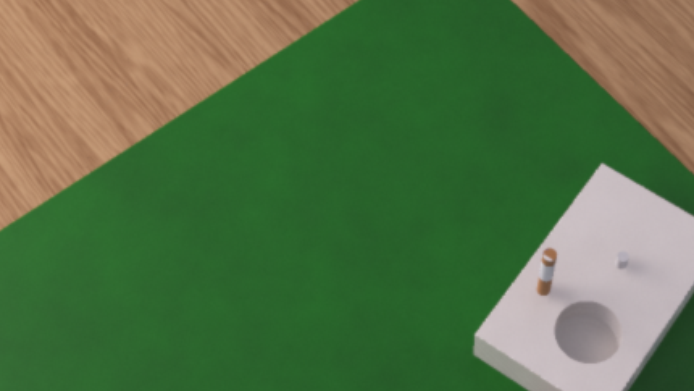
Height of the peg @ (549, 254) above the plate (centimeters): 5.5
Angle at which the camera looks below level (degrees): 61
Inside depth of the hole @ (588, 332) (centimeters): 2.5
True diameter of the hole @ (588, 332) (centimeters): 4.6
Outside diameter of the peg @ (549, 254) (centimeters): 1.0
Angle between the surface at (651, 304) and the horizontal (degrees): 0
